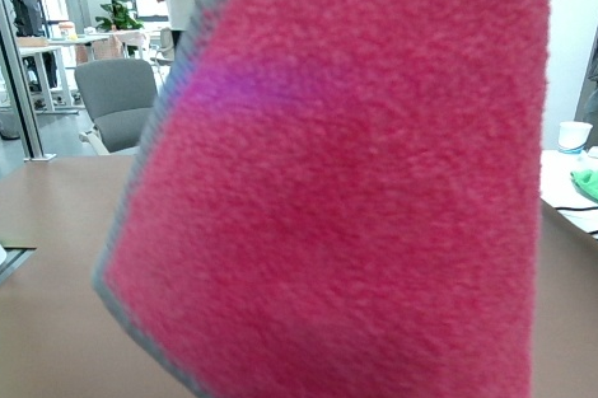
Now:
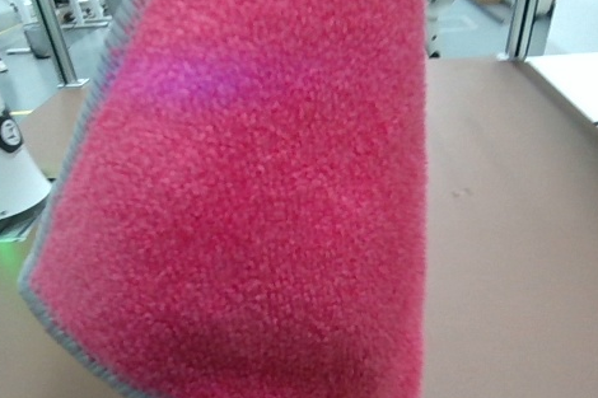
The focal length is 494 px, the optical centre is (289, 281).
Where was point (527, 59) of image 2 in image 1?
hidden
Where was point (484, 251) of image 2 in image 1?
hidden
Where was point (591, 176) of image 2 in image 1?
[560, 256]
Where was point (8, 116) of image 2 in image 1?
out of view
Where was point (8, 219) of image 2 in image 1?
out of view
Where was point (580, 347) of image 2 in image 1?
out of view
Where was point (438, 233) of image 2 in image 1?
hidden
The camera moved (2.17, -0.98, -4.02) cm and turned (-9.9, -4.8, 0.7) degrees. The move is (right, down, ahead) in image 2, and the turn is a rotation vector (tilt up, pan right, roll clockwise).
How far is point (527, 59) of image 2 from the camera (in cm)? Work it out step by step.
Match in image 1: hidden, so can't triangulate
Estimated depth ≈ 119.0 cm
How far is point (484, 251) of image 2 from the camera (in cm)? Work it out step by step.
Match in image 1: hidden, so can't triangulate
Estimated depth ≈ 60.6 cm
